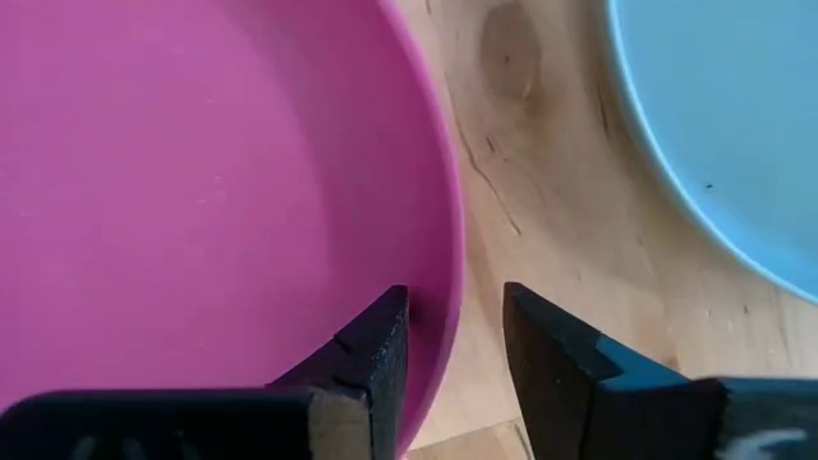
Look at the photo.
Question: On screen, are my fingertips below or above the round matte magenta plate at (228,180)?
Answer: below

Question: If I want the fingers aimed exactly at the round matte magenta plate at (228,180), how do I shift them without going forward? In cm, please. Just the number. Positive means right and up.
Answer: [-6.4, 2.8]

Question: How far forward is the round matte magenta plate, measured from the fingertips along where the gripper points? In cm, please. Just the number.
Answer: 1.8

